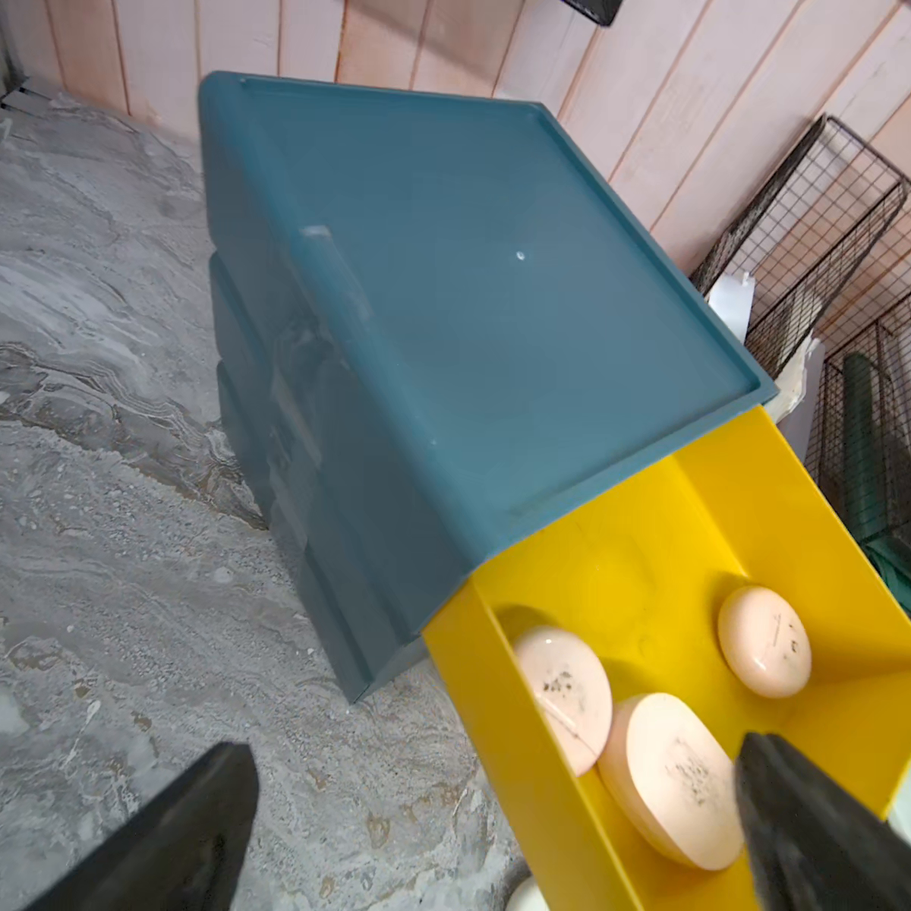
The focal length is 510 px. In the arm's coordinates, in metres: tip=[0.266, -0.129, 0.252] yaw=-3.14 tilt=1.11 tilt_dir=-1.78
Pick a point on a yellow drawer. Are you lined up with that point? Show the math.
Yellow drawer: pixel (719, 520)
Going straight down, the gripper lands at: (327, 809)
Error right in the picture ≈ 0.166 m
Error up in the picture ≈ 0.122 m
Picture right, in the arm's axes = (cos(yaw), sin(yaw)) = (cos(-3.14), sin(-3.14)) = (-1.000, -0.002)
Picture up, in the arm's axes = (-sin(yaw), cos(yaw)) = (0.002, -1.000)
Move = error right × picture right + error up × picture up = 0.166 × (-1.000, -0.002) + 0.122 × (0.002, -1.000) = (-0.166, -0.122) m
Target = tip + move = (0.266, -0.129) + (-0.166, -0.122) = (0.100, -0.251) m
Length of the move = √((-0.166)² + (-0.122)²) = 0.206 m
Lined up (within 0.02 m)? 0.206 ≥ 0.02, so no
